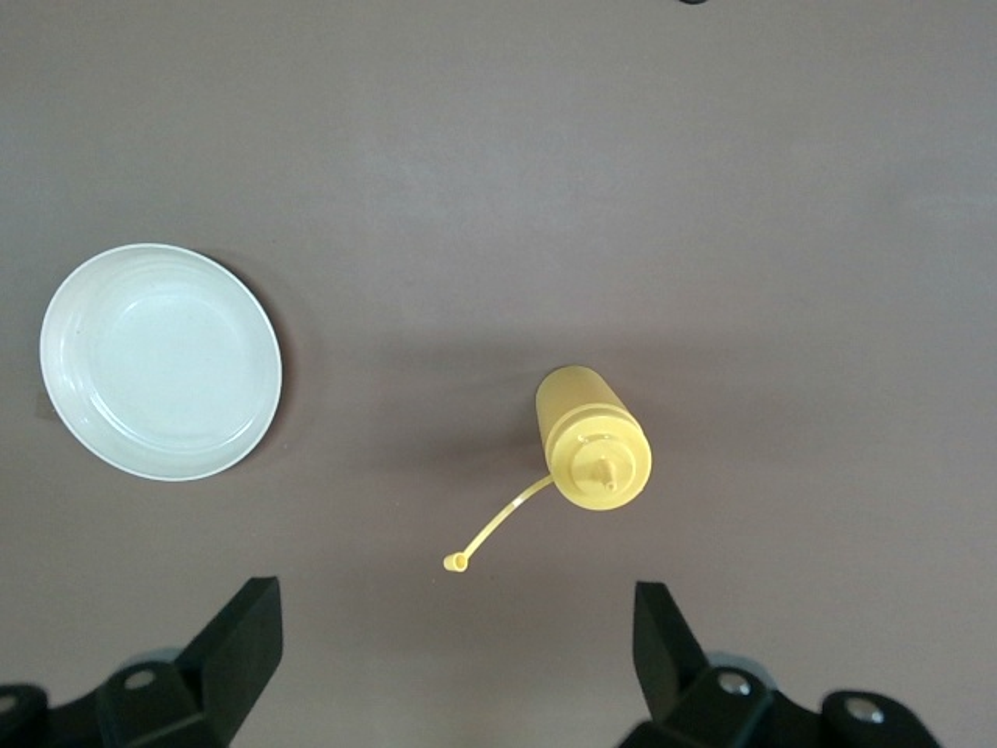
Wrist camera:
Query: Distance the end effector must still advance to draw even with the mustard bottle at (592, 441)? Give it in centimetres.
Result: Around 19.2 cm
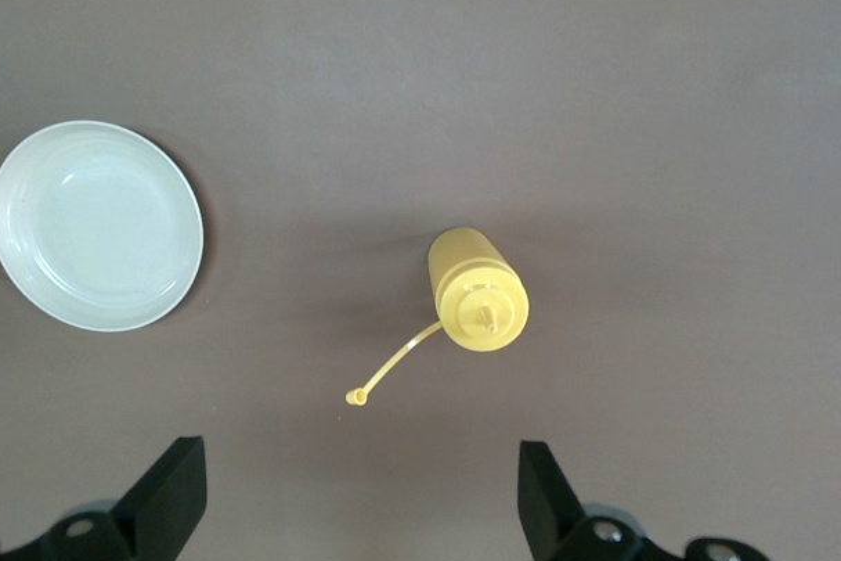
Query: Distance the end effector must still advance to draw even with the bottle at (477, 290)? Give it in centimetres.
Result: Around 19.7 cm
